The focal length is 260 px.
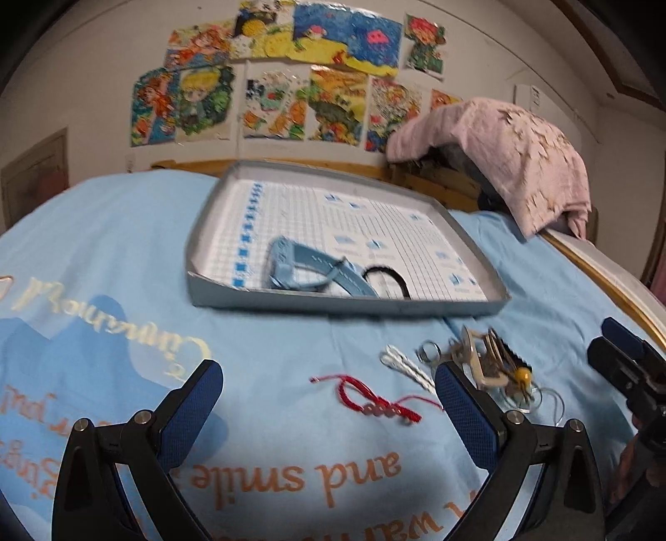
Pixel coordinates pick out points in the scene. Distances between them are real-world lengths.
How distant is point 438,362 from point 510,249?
0.298 m

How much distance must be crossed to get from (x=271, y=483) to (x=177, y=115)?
1240mm

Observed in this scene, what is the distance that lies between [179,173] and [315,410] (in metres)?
0.341

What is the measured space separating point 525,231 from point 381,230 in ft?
1.057

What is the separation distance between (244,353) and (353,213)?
0.826 feet

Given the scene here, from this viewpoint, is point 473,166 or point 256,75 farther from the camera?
point 256,75

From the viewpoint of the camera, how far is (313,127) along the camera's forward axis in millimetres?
942

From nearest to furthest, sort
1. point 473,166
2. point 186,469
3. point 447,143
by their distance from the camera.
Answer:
point 186,469 → point 473,166 → point 447,143

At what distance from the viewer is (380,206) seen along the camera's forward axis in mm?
401

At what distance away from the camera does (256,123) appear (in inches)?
34.74

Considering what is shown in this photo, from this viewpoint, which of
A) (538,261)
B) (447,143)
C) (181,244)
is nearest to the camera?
(181,244)

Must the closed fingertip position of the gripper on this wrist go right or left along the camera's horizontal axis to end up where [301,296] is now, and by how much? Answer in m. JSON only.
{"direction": "left", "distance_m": 0.020}

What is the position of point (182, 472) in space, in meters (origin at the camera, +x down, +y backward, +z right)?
(0.097, -0.093, -0.078)

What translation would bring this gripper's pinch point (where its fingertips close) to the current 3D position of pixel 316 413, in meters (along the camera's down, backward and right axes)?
(0.040, -0.013, -0.007)

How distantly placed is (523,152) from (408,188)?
658 mm

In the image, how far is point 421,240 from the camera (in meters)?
0.345

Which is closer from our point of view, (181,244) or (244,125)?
(181,244)

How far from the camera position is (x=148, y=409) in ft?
0.356

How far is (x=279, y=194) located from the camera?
334 mm

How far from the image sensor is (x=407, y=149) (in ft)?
2.809

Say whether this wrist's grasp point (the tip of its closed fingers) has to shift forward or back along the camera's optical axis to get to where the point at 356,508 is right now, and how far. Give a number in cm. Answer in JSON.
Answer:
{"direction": "back", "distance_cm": 3.6}

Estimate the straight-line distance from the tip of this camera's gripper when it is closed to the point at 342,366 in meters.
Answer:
0.055

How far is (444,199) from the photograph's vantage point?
2.637 feet

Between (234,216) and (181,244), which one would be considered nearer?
(181,244)

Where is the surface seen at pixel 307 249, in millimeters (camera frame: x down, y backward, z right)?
(-36, -225, -19)

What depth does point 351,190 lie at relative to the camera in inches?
15.37

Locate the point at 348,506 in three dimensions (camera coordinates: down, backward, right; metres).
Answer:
(0.111, -0.095, 0.010)
